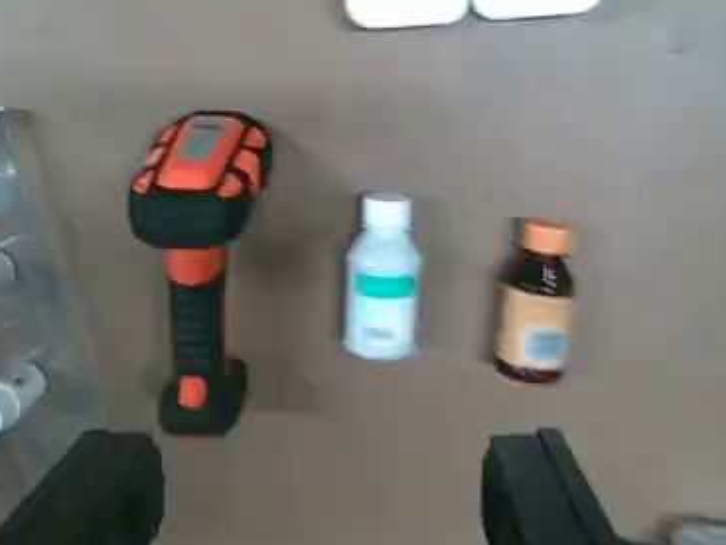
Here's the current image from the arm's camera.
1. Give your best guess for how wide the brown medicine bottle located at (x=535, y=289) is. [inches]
1.7 in or so.
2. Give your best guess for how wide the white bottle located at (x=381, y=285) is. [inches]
1.7 in or so.
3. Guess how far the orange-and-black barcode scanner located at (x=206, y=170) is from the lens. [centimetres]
It's about 43.0 cm away.
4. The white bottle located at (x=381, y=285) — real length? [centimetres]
It's about 10.2 cm long.
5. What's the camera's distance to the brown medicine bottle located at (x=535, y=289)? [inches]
Depth: 18.5 in.
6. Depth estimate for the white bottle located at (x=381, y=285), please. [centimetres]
It's about 46.9 cm away.
